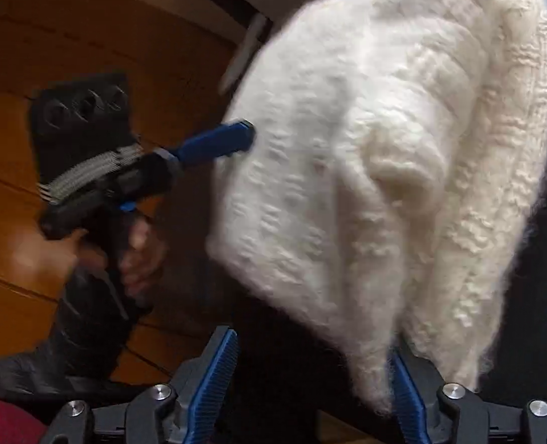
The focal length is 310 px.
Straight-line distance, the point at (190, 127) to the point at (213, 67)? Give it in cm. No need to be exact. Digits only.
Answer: 37
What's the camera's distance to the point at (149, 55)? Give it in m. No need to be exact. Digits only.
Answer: 1.30
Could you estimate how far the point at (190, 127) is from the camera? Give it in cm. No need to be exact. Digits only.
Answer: 141
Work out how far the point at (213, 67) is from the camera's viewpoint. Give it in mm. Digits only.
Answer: 1465
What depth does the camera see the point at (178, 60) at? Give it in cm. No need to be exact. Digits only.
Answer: 138
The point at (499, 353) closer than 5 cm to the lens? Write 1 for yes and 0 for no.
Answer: 0
